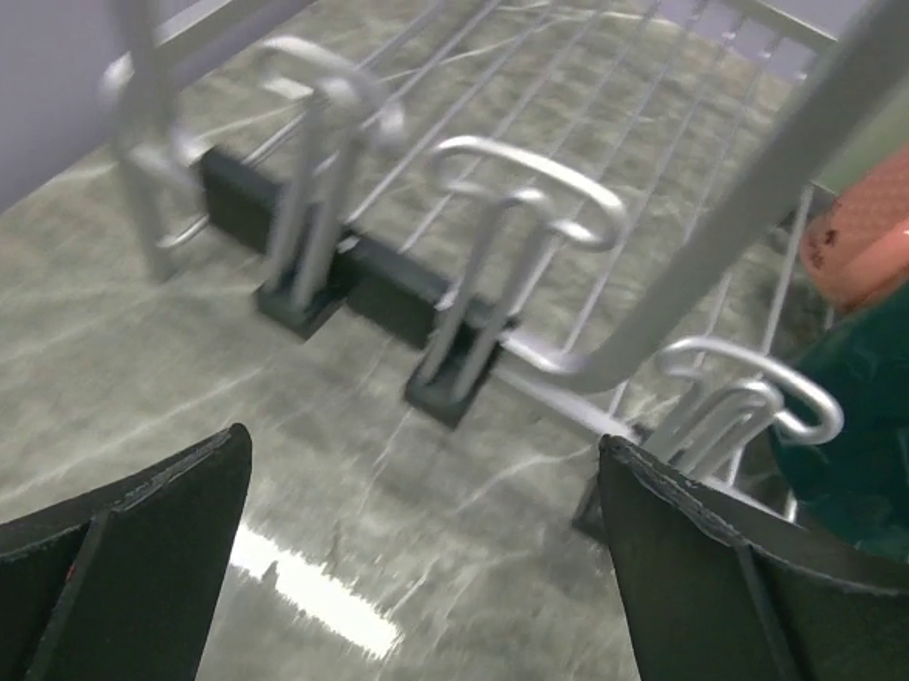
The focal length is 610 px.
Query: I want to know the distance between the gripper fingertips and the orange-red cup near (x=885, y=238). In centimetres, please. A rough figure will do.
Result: 19
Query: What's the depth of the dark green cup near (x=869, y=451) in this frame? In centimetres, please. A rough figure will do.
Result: 19
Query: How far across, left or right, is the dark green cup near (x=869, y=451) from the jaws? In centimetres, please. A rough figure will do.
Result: 14 to the right
